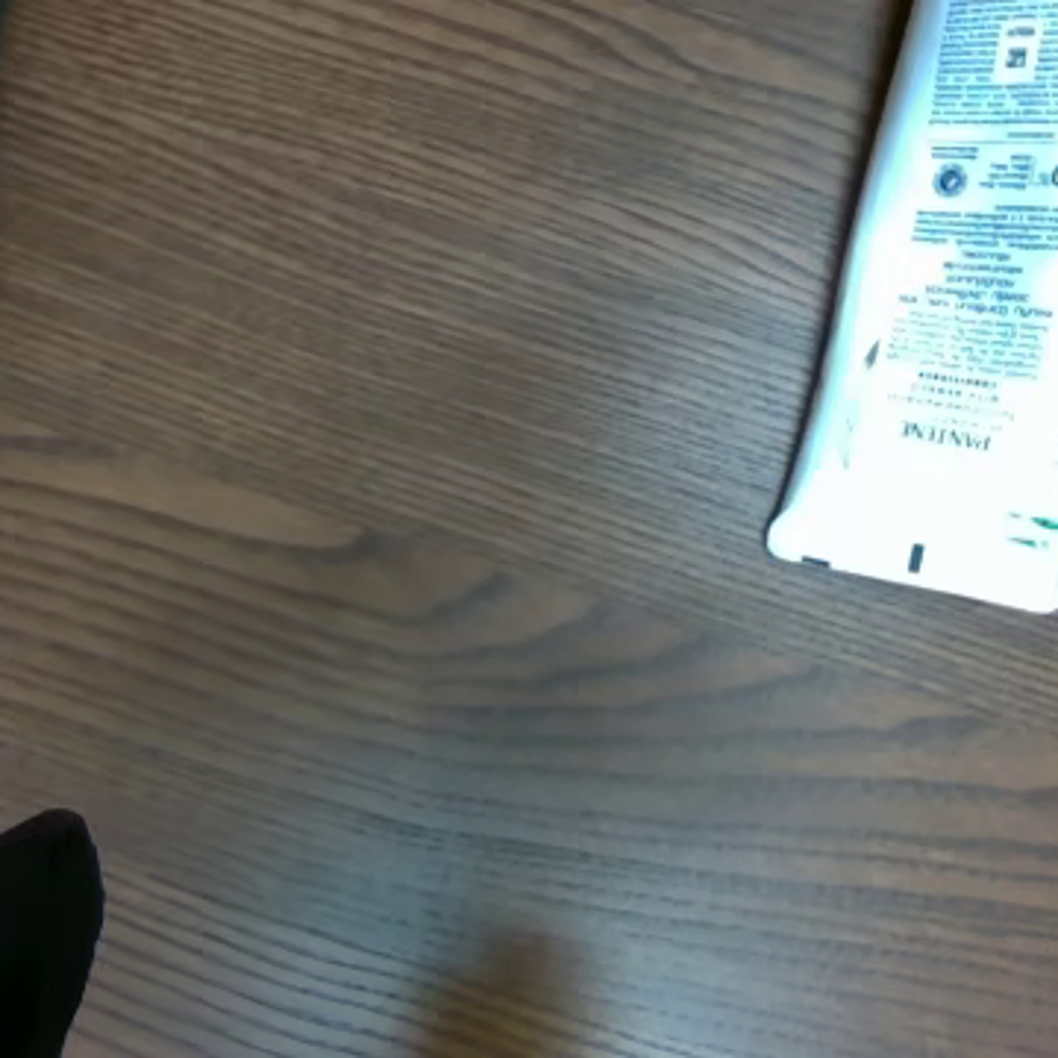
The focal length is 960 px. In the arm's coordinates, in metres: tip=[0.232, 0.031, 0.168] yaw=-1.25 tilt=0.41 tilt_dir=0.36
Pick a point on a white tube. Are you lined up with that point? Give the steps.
White tube: at (927, 504)
Where the gripper would land: (591, 620)
Gap right in the picture ≈ 0.085 m
Gap up in the picture ≈ 0.034 m
Picture right, in the arm's axes = (cos(yaw), sin(yaw)) = (cos(-1.25), sin(-1.25)) = (0.315, -0.949)
Picture up, in the arm's axes = (-sin(yaw), cos(yaw)) = (0.949, 0.315)
Move = gap right · picture right + gap up · picture up = 0.085 · (0.315, -0.949) + 0.034 · (0.949, 0.315) = (0.059, -0.070) m
New position = tip + move = (0.232, 0.031) + (0.059, -0.070) = (0.291, -0.039) m
Length of the move = √(0.059² + (-0.070)²) = 0.092 m
Lined up (within 0.02 m)? 0.092 ≥ 0.02, so no
